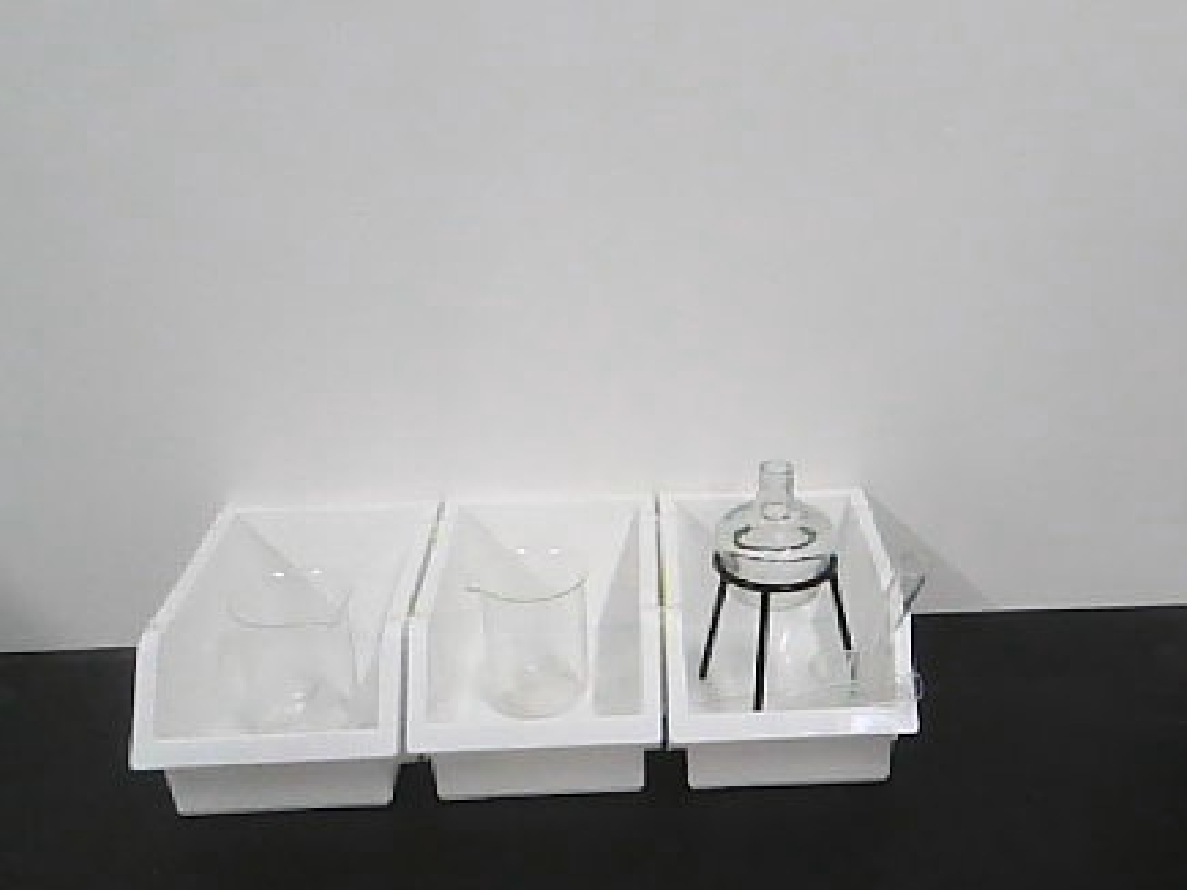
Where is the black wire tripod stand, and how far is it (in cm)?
(765, 591), 87.1 cm
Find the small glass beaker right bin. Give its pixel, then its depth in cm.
(882, 656), 84.0 cm
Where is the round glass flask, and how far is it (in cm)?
(776, 555), 87.5 cm
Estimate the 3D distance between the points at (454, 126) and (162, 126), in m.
0.188
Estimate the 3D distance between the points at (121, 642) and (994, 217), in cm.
72.1
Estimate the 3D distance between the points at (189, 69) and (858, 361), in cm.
48.6
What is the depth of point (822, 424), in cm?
99.6
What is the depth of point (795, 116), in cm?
90.1
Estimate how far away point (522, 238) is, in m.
0.920
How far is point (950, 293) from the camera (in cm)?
95.6
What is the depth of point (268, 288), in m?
0.922
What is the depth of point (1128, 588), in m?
1.067
